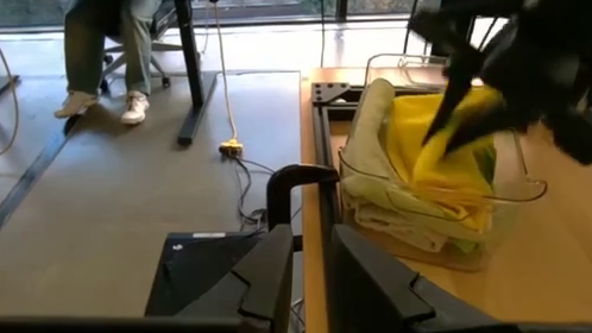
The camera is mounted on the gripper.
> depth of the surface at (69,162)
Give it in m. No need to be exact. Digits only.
1.8
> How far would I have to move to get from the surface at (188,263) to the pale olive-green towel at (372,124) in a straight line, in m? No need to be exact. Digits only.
0.5
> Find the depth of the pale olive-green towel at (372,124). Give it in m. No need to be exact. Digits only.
0.4
